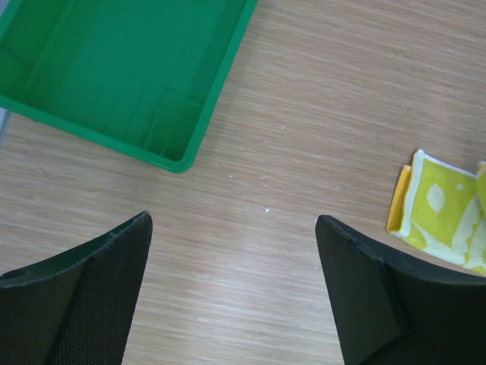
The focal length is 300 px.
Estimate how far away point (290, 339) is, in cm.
37.0
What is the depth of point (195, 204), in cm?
37.7
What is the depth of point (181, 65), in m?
0.396
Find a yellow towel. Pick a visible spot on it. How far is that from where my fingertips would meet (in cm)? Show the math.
Where the fingertips would meet: pixel (237, 220), depth ≈ 14.9 cm
Yellow towel: pixel (436, 216), depth ≈ 40.8 cm
Forward = object depth - fingertip depth = 40.8 - 14.9 = 25.9 cm
Right of the fingertips ≈ 26.9 cm
Down from the fingertips ≈ 2.6 cm
Straight-line distance = sqrt(forward^2 + right^2 + down^2) = sqrt(25.9^2 + 26.9^2 + 2.6^2) = 37.4 cm
